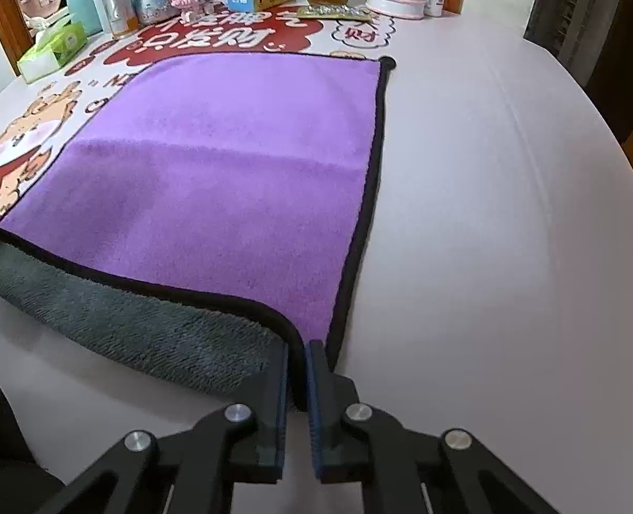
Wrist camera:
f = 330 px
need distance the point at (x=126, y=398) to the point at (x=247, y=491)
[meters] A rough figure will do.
0.08 meters
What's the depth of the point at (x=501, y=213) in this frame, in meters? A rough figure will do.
0.21 meters
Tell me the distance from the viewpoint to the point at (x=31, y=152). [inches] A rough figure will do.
10 inches
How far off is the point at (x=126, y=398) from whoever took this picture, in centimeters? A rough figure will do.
14 centimeters
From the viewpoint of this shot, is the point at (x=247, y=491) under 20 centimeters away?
yes
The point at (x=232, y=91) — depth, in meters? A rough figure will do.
0.27 meters
